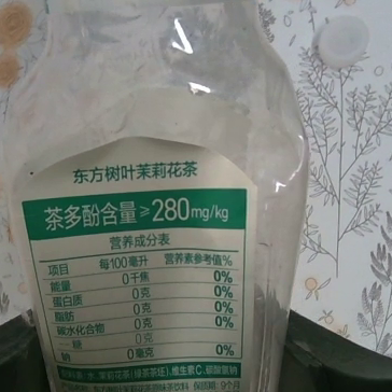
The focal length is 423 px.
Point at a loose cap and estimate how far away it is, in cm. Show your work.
Location: (345, 39)
Edges: (323, 24), (361, 57)
Size in pixels = sqrt((361 - 323)^2 + (57 - 24)^2) = 50 px
Real size ≈ 3.6 cm
Depth = focal length * real size / size in pixels = 423 * 3.6 / 50 = 30.5 cm
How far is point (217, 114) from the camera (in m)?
0.07
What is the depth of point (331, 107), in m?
0.30
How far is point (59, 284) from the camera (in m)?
0.08
